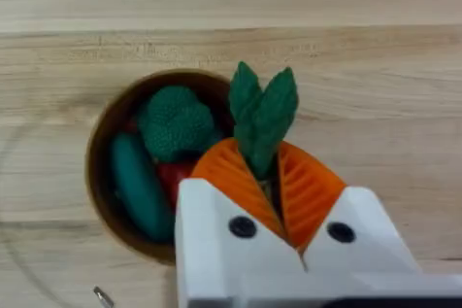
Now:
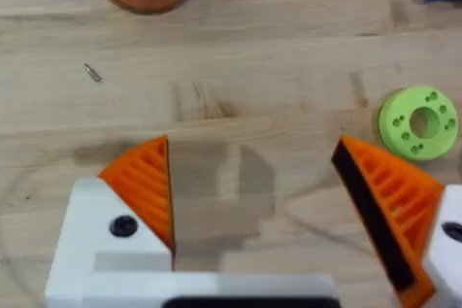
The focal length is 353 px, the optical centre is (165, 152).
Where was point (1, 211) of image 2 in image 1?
out of view
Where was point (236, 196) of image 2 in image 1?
out of view
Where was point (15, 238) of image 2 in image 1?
out of view
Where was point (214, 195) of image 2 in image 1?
out of view
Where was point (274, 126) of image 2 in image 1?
out of view
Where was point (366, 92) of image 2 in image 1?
out of view
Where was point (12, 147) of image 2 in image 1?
out of view
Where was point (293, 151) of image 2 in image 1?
out of view
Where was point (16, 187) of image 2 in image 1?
out of view
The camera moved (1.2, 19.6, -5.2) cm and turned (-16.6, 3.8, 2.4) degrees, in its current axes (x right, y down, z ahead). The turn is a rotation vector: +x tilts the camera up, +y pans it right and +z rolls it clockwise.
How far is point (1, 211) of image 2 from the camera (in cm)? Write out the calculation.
Same point in image 1: out of view, so can't triangulate
Depth by eye ≈ 35.1 cm
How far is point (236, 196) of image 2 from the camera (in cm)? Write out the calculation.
Same point in image 1: out of view, so can't triangulate
Depth by eye ≈ 36.2 cm
